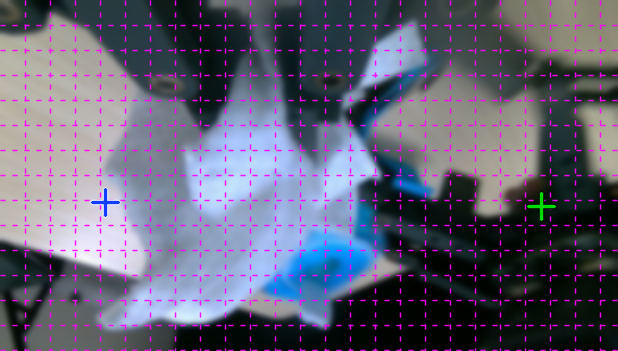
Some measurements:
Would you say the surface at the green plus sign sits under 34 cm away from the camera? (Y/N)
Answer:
Y
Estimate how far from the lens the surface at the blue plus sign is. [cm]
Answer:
From the viewpoint of this photo, the surface at the blue plus sign is 37.8 cm away.
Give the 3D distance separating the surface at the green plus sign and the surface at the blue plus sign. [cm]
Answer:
The surface at the green plus sign and the surface at the blue plus sign sit about 36.8 cm from each other.
